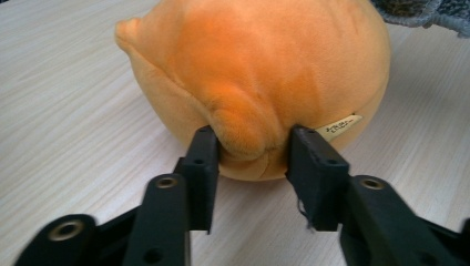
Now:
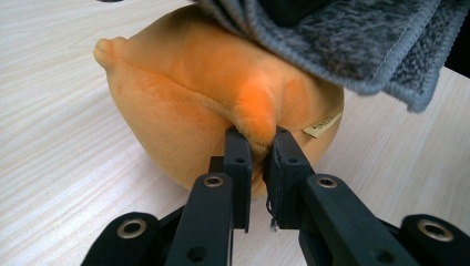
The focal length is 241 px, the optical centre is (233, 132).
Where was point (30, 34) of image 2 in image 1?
[56, 34]
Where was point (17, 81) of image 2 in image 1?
[48, 79]
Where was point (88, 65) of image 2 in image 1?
[110, 56]
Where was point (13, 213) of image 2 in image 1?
[56, 200]
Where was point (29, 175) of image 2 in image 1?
[66, 165]
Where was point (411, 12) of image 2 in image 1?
out of view
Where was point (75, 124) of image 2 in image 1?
[103, 113]
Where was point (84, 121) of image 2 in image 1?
[111, 109]
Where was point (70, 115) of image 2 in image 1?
[97, 105]
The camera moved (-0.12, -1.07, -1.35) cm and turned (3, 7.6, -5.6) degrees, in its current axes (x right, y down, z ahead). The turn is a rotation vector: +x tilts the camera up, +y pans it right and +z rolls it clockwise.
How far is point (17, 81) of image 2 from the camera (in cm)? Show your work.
In image 1: (48, 79)
Lens distortion: small
Corrected for the turn = (48, 79) rotated by (-3, -7.6, 5.6) degrees = (1, 65)
Shift in x = 1 - 17 = -16 px
Pixels from centre = 1 - 233 = -232 px
Depth = (focal length * move right - pixels from centre * move ahead) / shift = (241 * (-0.12) - (-232) * (-1.35)) / (-16) = (-28.92 - 313.2) / (-16) = -342.12 / (-16) = 21.4 cm
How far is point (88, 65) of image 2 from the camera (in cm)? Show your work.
In image 1: (110, 56)
Lens distortion: small
Corrected for the turn = (110, 56) rotated by (-3, -7.6, 5.6) degrees = (77, 50)
Shift in y = 50 - 65 = -15 px
Pixels from centre = 50 - 132 = -82 px
Depth = (focal length * move down - pixels from centre * move ahead) / shift = (241 * (-1.07) - (-82) * (-1.35)) / (-15) = (-257.87 - 110.7) / (-15) = -368.57 / (-15) = 24.6 cm
